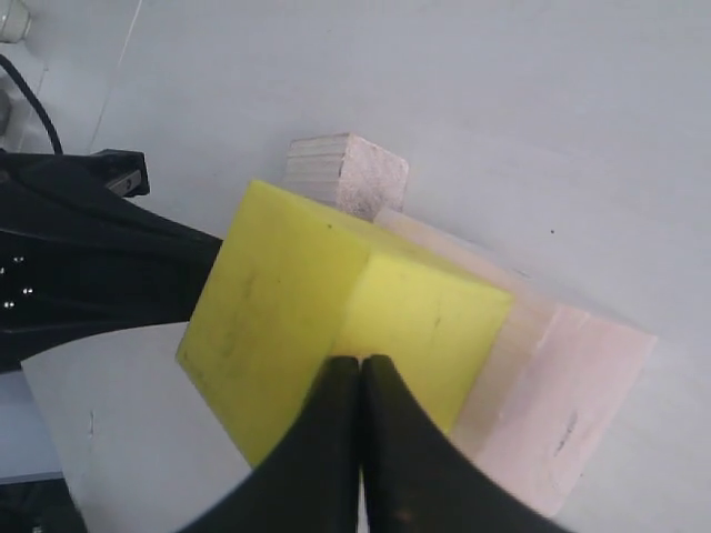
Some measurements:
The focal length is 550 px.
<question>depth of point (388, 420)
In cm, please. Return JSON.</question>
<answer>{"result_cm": 8.9}</answer>
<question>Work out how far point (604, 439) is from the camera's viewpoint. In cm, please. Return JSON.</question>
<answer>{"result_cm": 20.6}</answer>
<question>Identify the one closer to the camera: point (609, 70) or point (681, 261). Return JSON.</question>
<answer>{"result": "point (681, 261)"}</answer>
